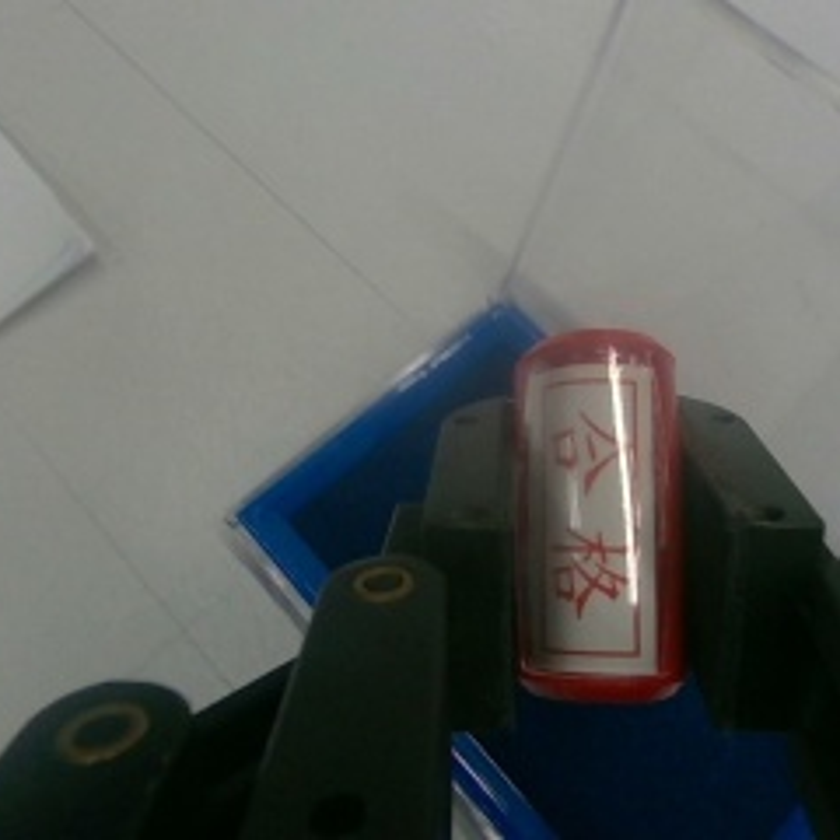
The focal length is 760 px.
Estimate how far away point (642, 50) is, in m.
0.246
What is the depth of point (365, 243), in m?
0.216
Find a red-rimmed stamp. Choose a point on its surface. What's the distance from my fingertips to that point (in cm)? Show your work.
Where the fingertips would meet: at (580, 463), depth ≈ 11.2 cm
Red-rimmed stamp: at (596, 509), depth ≈ 8.7 cm
Forward = object depth - fingertip depth = 8.7 - 11.2 = -2.5 cm
Right of the fingertips ≈ 0.0 cm
Down from the fingertips ≈ 0.4 cm
Distance = √(forward² + right² + down²) = √((-2.5)² + 0.0² + 0.4²) = 2.5 cm
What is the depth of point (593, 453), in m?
0.089
